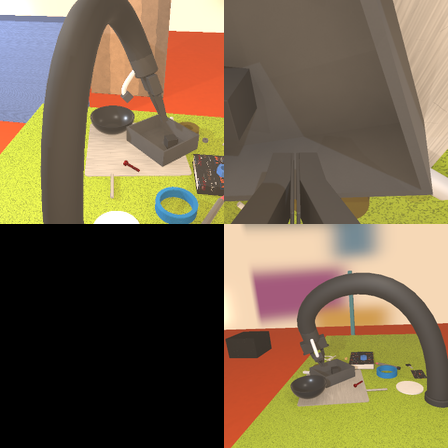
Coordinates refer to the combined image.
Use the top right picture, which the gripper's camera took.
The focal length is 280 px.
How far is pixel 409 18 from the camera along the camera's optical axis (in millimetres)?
133

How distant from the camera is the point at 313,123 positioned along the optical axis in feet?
0.599

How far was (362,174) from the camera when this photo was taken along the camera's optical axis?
151mm

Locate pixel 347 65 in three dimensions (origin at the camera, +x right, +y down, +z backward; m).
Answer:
(0.006, -0.025, -0.150)

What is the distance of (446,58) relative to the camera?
0.143 m

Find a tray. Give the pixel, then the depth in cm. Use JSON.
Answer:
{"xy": [255, 25], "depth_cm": 14.0}

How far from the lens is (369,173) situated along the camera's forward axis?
0.150m

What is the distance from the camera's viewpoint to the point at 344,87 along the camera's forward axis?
160mm

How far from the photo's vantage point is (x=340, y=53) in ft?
0.477

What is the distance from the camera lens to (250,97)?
166 mm
